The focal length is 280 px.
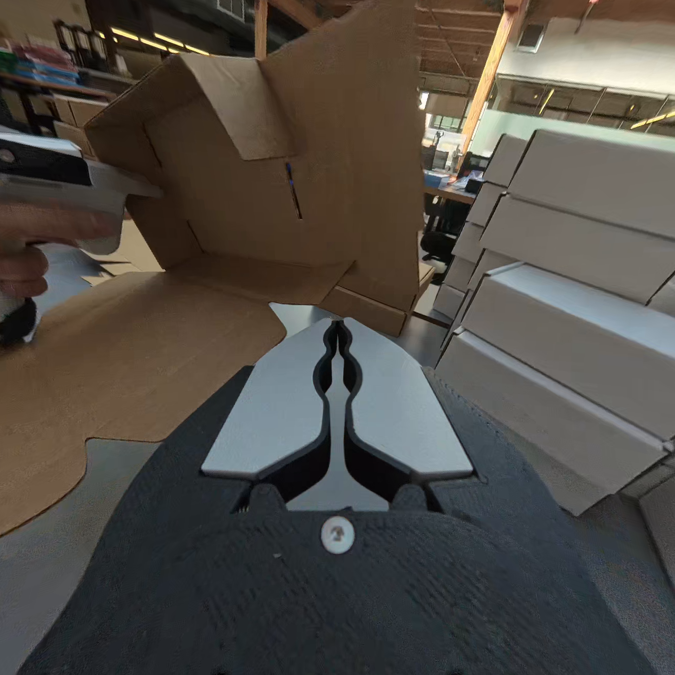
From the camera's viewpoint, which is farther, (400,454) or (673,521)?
(673,521)

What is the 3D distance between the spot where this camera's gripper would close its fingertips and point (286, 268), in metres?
0.071

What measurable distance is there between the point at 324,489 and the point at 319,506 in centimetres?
1.4

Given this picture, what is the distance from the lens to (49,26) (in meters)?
4.470

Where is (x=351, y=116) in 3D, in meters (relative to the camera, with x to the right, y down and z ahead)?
(0.005, -0.085, 0.109)

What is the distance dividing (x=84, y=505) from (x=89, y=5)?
8.221 m

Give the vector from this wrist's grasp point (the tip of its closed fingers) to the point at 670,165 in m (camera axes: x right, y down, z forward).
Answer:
(0.246, -0.119, 0.065)

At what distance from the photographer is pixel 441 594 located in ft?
0.141

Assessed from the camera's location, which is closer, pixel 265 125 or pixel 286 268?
pixel 265 125

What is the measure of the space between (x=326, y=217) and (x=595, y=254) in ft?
0.868

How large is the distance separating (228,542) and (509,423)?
0.853 feet

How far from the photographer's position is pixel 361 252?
14.7cm

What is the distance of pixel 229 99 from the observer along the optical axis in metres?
0.112

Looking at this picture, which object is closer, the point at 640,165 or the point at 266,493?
the point at 266,493

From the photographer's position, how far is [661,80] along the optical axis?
4344 mm

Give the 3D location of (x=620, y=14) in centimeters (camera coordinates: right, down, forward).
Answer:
(423.2, -483.7, 423.8)

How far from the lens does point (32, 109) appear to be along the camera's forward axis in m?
3.276

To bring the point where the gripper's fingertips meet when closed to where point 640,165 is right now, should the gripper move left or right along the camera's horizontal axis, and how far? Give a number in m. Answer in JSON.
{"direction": "right", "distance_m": 0.234}

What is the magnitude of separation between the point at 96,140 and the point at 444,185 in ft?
5.927

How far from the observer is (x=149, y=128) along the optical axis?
19.9 centimetres

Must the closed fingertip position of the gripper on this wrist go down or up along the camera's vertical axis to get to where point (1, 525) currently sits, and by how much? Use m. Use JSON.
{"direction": "down", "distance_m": 0.064}

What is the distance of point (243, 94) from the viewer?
0.116 m

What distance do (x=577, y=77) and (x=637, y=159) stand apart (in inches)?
289.26

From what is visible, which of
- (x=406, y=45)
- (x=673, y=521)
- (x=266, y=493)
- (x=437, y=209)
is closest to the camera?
(x=266, y=493)

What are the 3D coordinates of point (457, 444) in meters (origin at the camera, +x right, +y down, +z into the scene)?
(0.030, 0.026, 0.070)

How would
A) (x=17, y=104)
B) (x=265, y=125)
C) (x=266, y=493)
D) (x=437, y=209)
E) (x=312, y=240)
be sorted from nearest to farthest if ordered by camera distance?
(x=266, y=493) → (x=265, y=125) → (x=312, y=240) → (x=437, y=209) → (x=17, y=104)

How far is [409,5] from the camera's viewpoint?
0.259 feet
